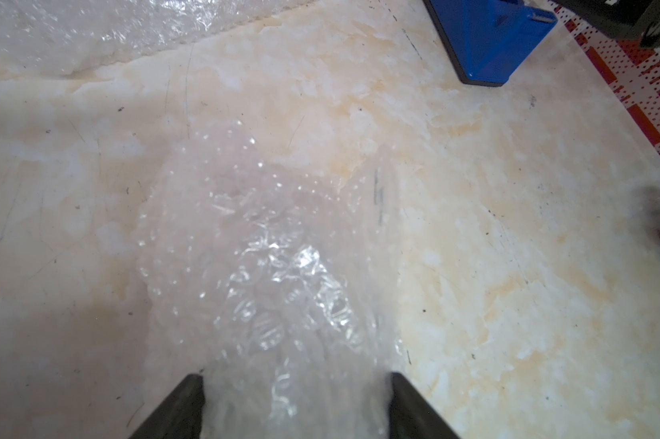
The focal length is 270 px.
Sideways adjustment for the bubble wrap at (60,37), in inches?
left by 4.5
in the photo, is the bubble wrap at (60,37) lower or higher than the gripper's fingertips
higher
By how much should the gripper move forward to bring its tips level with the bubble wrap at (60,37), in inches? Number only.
3.9
